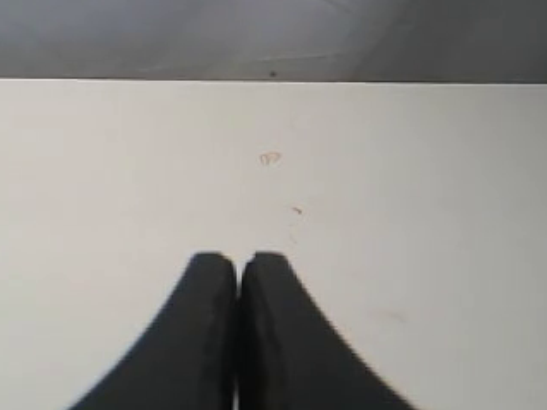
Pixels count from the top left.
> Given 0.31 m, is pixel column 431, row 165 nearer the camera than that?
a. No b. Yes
a
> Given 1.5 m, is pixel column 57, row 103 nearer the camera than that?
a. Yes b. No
a
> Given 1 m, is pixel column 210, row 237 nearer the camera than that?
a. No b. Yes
b
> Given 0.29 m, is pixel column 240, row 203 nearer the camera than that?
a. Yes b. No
b
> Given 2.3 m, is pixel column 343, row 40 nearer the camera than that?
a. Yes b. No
a
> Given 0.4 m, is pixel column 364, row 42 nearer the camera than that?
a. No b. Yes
a
